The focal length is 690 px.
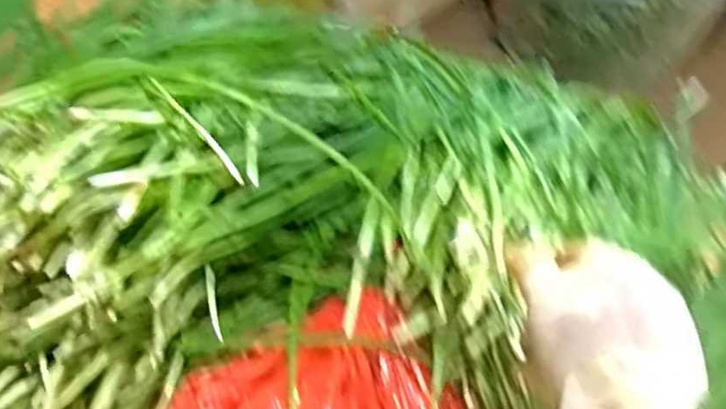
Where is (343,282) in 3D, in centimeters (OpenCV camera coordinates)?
(-1.7, 5.5, 50.3)

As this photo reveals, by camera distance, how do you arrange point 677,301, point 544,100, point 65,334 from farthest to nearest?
point 544,100
point 65,334
point 677,301

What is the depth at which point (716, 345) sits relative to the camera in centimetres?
48.9

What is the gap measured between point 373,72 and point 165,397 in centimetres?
36.4

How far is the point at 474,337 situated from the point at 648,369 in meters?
0.166

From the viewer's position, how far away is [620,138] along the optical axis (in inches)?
23.89

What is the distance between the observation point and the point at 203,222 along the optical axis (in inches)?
16.80

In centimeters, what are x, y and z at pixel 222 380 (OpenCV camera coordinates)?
(-8.8, 10.8, 42.4)

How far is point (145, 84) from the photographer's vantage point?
0.448 m

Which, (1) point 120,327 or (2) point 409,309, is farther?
(2) point 409,309

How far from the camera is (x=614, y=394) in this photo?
0.998 feet

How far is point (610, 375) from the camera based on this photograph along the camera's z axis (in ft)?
1.010

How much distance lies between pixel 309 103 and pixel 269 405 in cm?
23.9

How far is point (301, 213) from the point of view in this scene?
502 millimetres

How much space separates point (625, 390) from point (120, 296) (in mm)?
262

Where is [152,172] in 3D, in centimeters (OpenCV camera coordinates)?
(-13.1, -2.0, 41.1)

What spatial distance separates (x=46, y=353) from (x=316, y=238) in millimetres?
203

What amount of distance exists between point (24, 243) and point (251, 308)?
0.167 m

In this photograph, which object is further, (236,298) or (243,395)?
(236,298)

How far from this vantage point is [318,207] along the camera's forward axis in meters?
0.517

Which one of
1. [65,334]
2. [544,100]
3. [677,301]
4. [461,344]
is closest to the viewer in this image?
[677,301]

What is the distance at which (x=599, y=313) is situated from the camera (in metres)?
0.333
